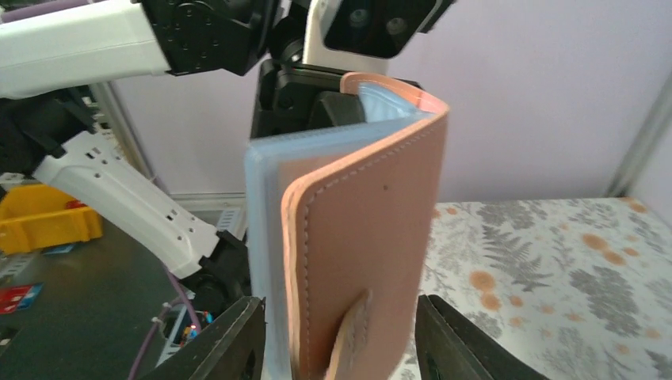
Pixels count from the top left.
Q1. depth of the point at (475, 143)
Answer in meters. Leave out the unit.
A1. 0.679

Q2. depth of the point at (297, 245)
Answer in meters. Leave out the unit.
A2. 0.068

Q3. depth of the point at (648, 151)
Answer in meters. Leave out the unit.
A3. 0.658

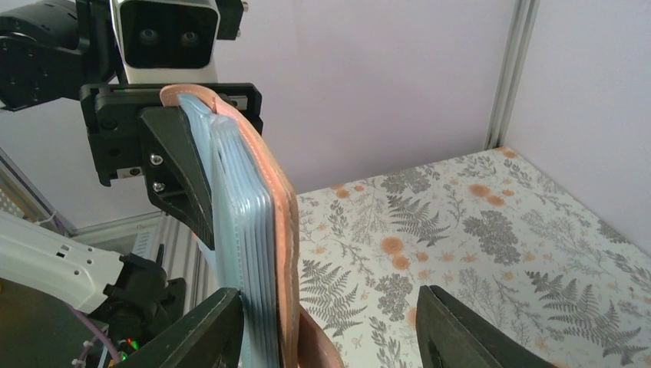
Q4. depth of the point at (439, 183)
Answer in meters. Leave out the unit.
A4. 0.714

Q5. depth of the point at (179, 281)
Answer in meters. Leave out the unit.
A5. 0.575

Q6. depth of the point at (412, 163)
Answer in meters. Leave out the unit.
A6. 0.814

